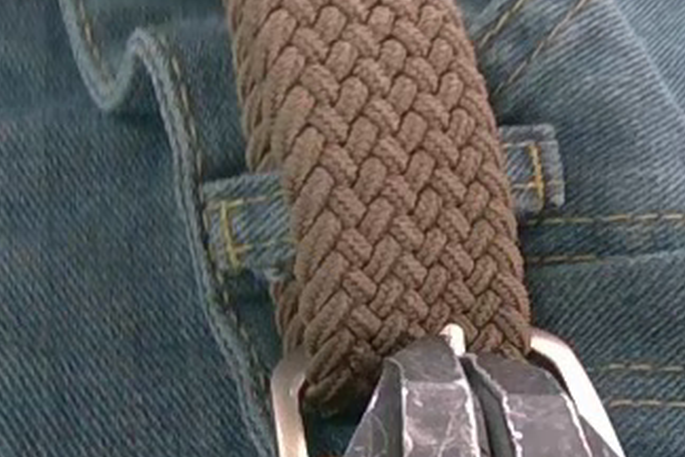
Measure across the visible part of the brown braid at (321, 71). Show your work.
True span ≈ 3.0 cm
Edge pixels: (240, 90), (469, 39)
Span in pixels = √((469 − 240)² + (90 − 39)²) = 235 px
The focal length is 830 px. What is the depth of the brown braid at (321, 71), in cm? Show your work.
Distance = focal length × true span ÷ span in pixels = 830 × 3.0 ÷ 235 = 10.6 cm
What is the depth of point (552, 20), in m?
0.134
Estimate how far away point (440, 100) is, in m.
0.103
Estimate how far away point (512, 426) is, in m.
0.075
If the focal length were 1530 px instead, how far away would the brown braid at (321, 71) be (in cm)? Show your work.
Distance = focal length × true span ÷ span in pixels = 1530 × 3.0 ÷ 235 = 19.5 cm
